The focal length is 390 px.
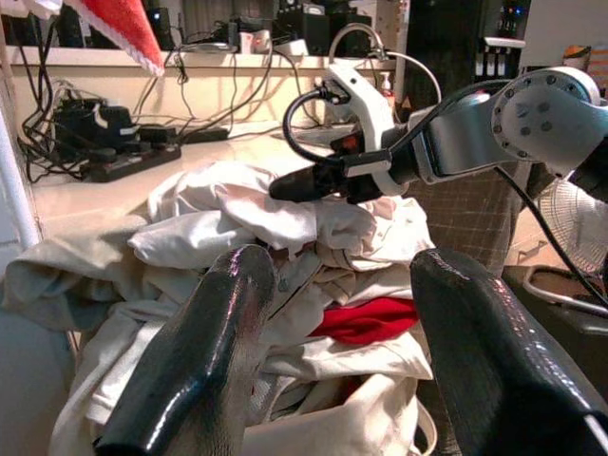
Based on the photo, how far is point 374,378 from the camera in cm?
34.7

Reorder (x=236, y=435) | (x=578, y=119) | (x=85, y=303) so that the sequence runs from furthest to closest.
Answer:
(x=85, y=303) → (x=578, y=119) → (x=236, y=435)

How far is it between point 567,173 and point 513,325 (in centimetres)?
23.6

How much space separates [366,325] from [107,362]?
215mm

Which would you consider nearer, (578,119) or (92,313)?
(578,119)

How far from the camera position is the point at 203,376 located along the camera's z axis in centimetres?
5.8

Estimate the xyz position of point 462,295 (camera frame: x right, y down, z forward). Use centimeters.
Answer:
(2.9, 1.3, 7.3)

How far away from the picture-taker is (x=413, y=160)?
0.30 meters

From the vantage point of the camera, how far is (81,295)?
0.34m

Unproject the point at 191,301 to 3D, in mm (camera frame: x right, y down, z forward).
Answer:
(-22, 14, 74)

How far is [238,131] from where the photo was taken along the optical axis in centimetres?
96.2

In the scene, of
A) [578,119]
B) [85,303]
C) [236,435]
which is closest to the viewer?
[236,435]

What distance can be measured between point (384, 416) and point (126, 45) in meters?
0.46

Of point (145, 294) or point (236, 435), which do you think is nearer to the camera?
point (236, 435)

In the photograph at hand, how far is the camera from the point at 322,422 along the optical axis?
30.7cm

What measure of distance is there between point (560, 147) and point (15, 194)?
1.268 feet

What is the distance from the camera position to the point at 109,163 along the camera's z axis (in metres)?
0.66

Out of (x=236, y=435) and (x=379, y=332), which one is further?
(x=379, y=332)

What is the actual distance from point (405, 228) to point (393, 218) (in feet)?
0.06

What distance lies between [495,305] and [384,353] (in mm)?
307

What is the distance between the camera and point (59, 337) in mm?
341

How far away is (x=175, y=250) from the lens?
30.1cm

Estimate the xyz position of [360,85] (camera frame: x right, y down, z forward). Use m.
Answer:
(0.043, -0.115, 0.312)
